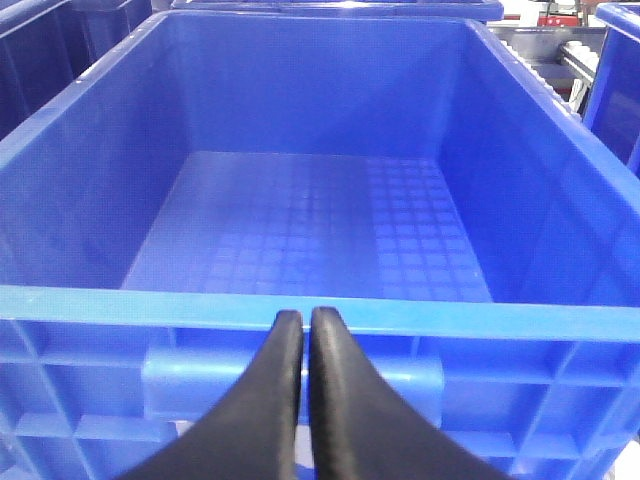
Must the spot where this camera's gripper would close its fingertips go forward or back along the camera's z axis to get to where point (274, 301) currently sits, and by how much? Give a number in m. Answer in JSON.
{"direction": "forward", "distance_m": 0.056}

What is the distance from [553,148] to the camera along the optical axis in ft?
0.994

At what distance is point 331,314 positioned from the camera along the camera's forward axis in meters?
0.111

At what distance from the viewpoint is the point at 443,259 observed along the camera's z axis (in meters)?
0.437

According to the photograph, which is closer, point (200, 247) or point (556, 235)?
point (556, 235)

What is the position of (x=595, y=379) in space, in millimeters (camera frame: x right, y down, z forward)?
(103, 58, 180)

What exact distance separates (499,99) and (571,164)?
0.129 m

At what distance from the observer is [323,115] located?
22.03 inches

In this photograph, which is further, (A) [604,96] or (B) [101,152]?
(A) [604,96]

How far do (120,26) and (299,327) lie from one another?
0.564 meters

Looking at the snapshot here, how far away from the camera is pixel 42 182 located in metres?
0.282

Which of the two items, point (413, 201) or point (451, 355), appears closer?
point (451, 355)

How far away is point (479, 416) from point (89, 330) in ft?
0.509

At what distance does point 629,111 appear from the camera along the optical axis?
507 mm

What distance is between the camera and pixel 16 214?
0.259 meters

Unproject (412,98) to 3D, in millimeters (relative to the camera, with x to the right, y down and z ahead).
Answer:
(114, -131, 544)

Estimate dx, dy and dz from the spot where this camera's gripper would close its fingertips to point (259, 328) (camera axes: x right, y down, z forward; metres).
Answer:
(-0.017, 0.008, 0.049)

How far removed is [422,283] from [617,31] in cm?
35.2

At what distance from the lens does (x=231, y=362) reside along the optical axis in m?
0.178

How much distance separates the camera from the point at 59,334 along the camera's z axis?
0.184 meters

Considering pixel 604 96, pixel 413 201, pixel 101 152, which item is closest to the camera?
pixel 101 152

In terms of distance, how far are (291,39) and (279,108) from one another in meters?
0.077

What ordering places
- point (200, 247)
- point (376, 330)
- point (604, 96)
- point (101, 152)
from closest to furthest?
point (376, 330)
point (101, 152)
point (200, 247)
point (604, 96)

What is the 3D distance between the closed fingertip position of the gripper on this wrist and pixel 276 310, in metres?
0.054

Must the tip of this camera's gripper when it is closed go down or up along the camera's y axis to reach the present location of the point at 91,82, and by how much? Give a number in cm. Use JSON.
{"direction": "up", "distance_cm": 12.3}

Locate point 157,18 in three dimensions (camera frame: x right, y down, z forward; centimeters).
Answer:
(-14.7, -19.4, 48.3)

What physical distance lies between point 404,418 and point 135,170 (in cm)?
39.1
